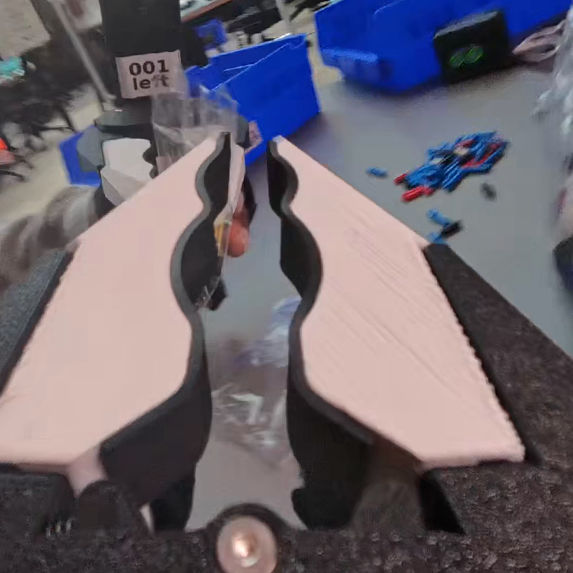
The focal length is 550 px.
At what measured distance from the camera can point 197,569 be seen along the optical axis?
0.055 m

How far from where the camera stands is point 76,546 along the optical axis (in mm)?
56

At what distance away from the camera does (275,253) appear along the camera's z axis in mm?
447

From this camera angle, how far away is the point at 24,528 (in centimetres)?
6.0

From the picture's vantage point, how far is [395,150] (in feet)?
1.695

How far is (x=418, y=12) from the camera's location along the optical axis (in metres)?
0.592
